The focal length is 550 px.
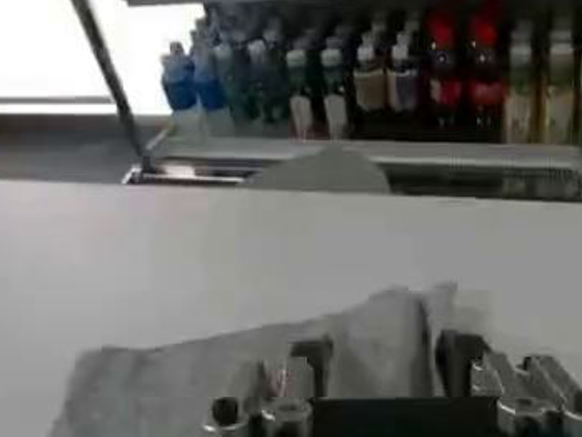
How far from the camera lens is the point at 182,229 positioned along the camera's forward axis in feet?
1.05

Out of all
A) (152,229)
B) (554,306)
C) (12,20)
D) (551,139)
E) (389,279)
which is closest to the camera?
(554,306)

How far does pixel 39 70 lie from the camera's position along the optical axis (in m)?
2.30

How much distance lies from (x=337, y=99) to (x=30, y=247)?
852 mm

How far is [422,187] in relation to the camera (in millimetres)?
1069

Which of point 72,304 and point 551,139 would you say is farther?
point 551,139

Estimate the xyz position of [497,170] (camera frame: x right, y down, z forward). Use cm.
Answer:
(38.8, -8.9, 99.6)

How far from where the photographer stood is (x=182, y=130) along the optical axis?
52.30 inches

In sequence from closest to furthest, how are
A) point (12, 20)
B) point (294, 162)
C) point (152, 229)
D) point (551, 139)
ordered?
point (152, 229)
point (551, 139)
point (294, 162)
point (12, 20)

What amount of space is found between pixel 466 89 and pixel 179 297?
0.87m

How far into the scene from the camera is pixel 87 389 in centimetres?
23.8

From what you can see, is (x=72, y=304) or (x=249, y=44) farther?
(x=249, y=44)

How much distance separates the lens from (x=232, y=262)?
0.29 m

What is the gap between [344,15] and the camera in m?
1.23

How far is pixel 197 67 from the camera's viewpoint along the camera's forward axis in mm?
1214

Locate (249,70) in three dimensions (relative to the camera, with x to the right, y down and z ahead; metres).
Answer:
(-0.081, -0.302, 1.171)

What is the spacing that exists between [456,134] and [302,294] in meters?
0.88

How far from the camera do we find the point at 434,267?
25.1 centimetres

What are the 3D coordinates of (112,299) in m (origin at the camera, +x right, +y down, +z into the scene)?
(-0.086, 0.040, 0.284)

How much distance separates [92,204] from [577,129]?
0.91 metres

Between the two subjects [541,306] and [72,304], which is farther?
[72,304]

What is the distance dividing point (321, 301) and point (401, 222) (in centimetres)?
6.5

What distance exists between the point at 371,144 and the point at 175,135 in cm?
48.6
